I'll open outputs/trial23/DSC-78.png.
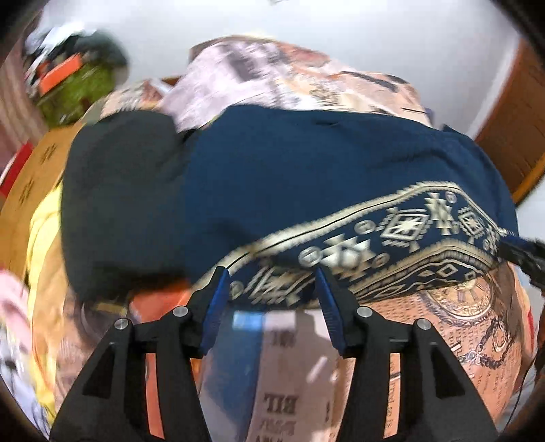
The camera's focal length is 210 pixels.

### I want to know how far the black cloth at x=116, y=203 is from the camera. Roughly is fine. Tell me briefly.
Maybe 14 centimetres.

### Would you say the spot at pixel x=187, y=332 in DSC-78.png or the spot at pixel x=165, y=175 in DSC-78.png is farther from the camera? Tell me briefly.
Probably the spot at pixel x=165, y=175 in DSC-78.png.

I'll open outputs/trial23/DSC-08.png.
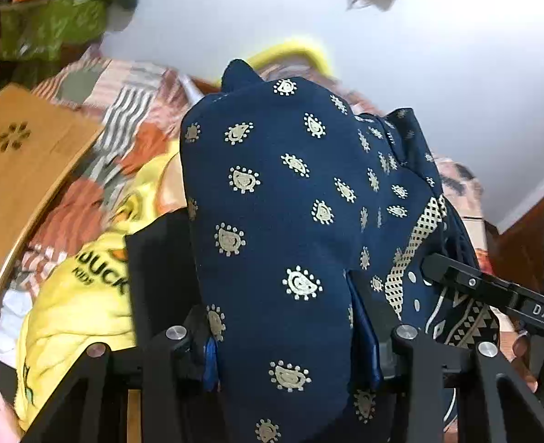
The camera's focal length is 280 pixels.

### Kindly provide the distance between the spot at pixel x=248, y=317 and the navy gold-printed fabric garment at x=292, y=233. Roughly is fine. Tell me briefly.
Roughly 3 centimetres in a straight line.

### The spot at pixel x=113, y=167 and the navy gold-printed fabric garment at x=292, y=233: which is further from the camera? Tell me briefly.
It's the spot at pixel x=113, y=167.

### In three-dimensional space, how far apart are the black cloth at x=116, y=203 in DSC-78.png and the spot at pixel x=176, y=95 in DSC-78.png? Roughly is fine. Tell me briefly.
30 centimetres

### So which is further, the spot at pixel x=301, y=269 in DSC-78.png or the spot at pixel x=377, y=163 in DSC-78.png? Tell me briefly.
The more distant is the spot at pixel x=377, y=163 in DSC-78.png.

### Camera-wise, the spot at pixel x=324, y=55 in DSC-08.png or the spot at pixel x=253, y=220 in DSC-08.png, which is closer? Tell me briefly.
It's the spot at pixel x=253, y=220 in DSC-08.png.

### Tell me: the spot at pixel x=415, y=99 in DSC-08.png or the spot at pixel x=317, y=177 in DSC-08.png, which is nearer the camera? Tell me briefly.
That's the spot at pixel x=317, y=177 in DSC-08.png.

